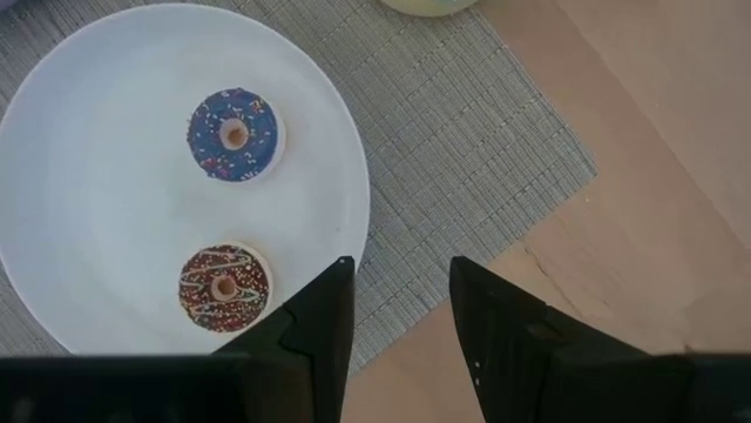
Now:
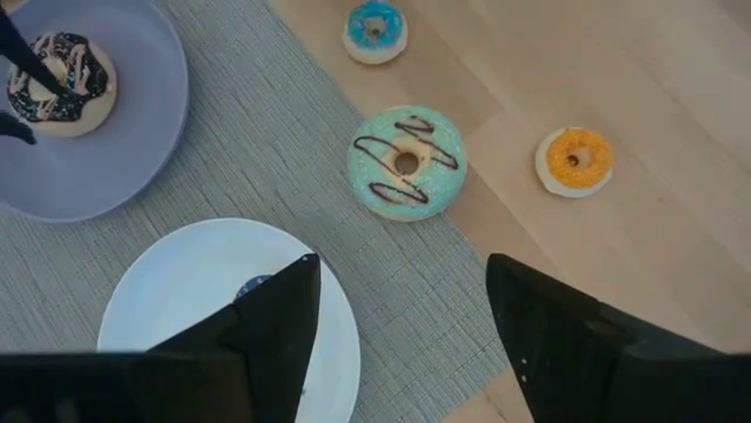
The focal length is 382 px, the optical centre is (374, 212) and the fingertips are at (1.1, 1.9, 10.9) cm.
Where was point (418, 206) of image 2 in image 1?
out of view
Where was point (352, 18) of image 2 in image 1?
out of view
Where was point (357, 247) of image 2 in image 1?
[357, 61]
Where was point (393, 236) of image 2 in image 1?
[408, 44]
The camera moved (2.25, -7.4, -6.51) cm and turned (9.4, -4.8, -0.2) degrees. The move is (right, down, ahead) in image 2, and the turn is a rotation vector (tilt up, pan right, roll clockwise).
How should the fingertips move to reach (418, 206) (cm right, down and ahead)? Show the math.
Match in image 1: out of view, so can't triangulate
Estimated depth ≈ 25.4 cm
Right of the camera = (x - centre x) × depth / focal length = (418 - 374) × 25.4 / 382 = 2.9 cm
Down from the camera = (y - centre y) × depth / focal length = (206 - 212) × 25.4 / 382 = -0.4 cm
From the fingertips = (right, down, depth) - fingertips = (2.9, -0.4, 25.4) - (1.1, 1.9, 10.9) = (1.8, -2.3, 14.5) cm
Would the fingertips close on that exact spot? no
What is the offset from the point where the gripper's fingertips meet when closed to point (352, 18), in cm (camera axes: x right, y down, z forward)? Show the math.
Match in image 1: out of view, so can't triangulate
Estimated depth ≈ 29.0 cm
Right of the camera = (x - centre x) × depth / focal length = (352 - 374) × 29.0 / 382 = -1.7 cm
Down from the camera = (y - centre y) × depth / focal length = (18 - 212) × 29.0 / 382 = -14.7 cm
From the fingertips = (right, down, depth) - fingertips = (-1.7, -14.7, 29.0) - (1.1, 1.9, 10.9) = (-2.8, -16.6, 18.1) cm
Would the fingertips close on that exact spot? no
